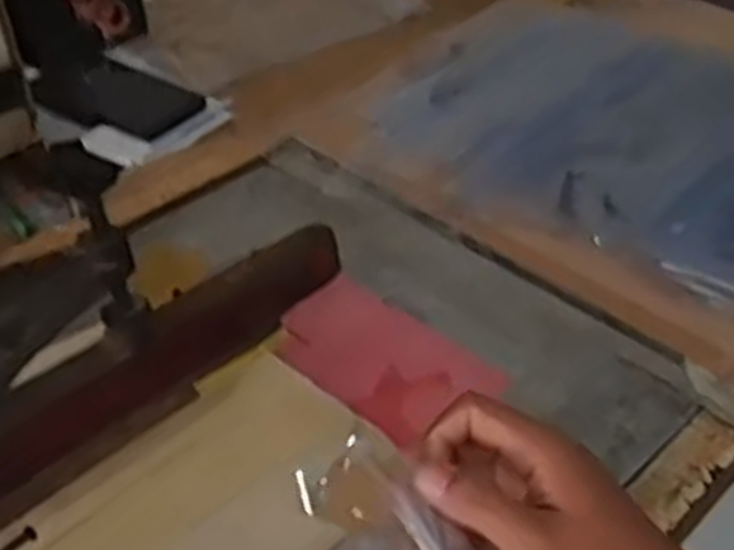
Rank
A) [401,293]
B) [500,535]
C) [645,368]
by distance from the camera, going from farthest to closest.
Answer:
[401,293], [645,368], [500,535]

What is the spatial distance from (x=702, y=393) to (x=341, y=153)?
1.165ft

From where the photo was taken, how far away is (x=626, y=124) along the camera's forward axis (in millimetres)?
790

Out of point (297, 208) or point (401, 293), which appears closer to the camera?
point (401, 293)

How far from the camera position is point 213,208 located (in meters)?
0.766

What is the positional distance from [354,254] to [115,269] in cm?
26.1

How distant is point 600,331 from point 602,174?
0.646 feet

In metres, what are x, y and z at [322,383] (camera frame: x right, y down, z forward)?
(-0.025, 0.065, 0.596)

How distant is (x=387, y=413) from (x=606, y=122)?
0.361 meters

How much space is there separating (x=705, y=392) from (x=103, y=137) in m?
0.367

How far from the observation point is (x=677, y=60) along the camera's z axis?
883 millimetres

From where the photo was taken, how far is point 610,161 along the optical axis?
2.509 ft

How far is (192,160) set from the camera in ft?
2.623

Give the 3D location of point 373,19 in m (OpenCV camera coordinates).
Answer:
(0.009, -0.256, 0.981)

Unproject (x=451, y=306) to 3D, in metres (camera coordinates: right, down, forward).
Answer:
(0.058, 0.020, 0.643)

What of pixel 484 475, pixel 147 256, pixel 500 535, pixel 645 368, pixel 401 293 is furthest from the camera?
pixel 147 256

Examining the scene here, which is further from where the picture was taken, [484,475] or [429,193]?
[429,193]

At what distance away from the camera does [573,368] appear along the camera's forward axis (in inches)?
23.44

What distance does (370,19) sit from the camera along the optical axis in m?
0.981

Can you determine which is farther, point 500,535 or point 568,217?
point 568,217

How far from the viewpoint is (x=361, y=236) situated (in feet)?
2.341

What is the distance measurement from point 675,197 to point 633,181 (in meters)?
0.044

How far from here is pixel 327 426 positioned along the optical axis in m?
0.566
